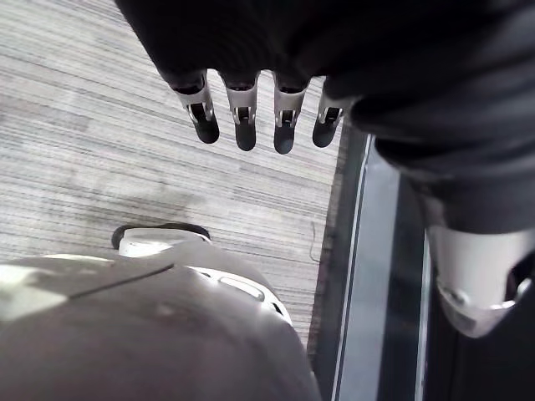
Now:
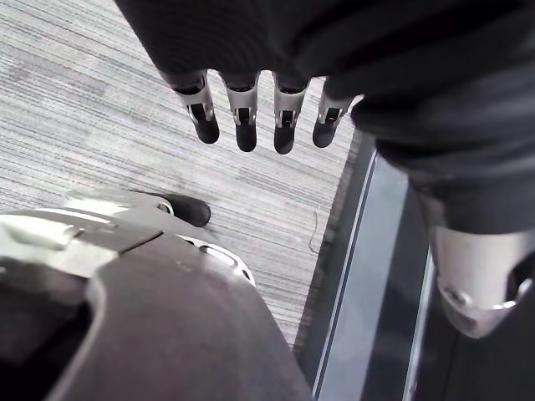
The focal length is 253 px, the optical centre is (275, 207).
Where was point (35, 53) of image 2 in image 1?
[9, 94]
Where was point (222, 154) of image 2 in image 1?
[215, 176]
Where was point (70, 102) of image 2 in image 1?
[52, 141]
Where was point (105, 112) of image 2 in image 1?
[90, 148]
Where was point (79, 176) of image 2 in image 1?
[70, 218]
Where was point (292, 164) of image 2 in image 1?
[285, 178]
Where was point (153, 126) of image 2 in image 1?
[141, 156]
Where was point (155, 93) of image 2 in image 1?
[140, 122]
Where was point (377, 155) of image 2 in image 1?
[366, 163]
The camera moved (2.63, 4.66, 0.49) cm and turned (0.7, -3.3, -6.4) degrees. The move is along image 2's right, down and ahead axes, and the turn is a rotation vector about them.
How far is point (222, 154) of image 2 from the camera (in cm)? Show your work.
In image 1: (215, 176)
Lens distortion: small
Corrected for the turn = (215, 176) rotated by (-0.7, 3.3, 6.4) degrees = (234, 174)
Parallax in y = 174 − 154 = 20 px
Pixels from centre = 174 − 207 = -33 px
Depth = (focal length × move down − pixels from centre × move ahead) / parallax = (253 × 4.66 − (-33) × 0.49) / 20 = (1178.98 − (-16.17)) / 20 = 1195.15 / 20 = 59.8 cm
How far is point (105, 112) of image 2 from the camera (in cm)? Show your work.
In image 1: (90, 148)
Lens distortion: small
Corrected for the turn = (90, 148) rotated by (-0.7, 3.3, 6.4) degrees = (119, 135)
Parallax in y = 135 − 112 = 23 px
Pixels from centre = 135 − 207 = -72 px
Depth = (focal length × move down − pixels from centre × move ahead) / parallax = (253 × 4.66 − (-72) × 0.49) / 23 = (1178.98 − (-35.28)) / 23 = 1214.26 / 23 = 52.8 cm
